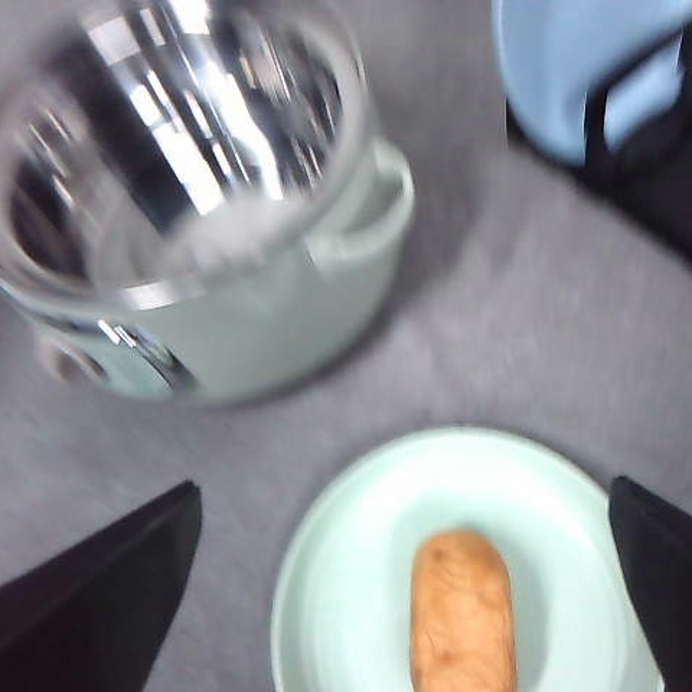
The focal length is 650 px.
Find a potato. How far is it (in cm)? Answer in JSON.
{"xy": [462, 648], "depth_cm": 29.8}
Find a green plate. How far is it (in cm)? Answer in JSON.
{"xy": [498, 483], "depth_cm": 37.5}
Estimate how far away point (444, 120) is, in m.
0.533
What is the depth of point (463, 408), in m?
0.412
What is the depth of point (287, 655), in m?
0.340
